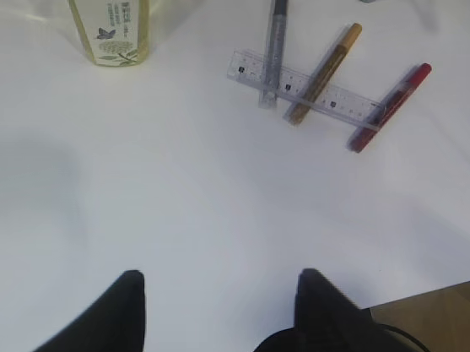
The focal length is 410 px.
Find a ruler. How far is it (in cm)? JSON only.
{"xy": [336, 101], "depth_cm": 43.1}
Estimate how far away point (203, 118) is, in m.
0.413
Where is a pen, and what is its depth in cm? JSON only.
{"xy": [407, 88], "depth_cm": 44.6}
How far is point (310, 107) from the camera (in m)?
0.425
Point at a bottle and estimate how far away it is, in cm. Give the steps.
Pixel: (113, 27)
Opposite edges: (79, 33), (148, 33)
Span in pixels = 148 - 79 = 69 px
Real span ≈ 5.6 cm
Distance = focal length · real span / span in pixels = 410 · 5.6 / 69 = 33.3 cm
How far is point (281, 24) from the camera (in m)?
0.424
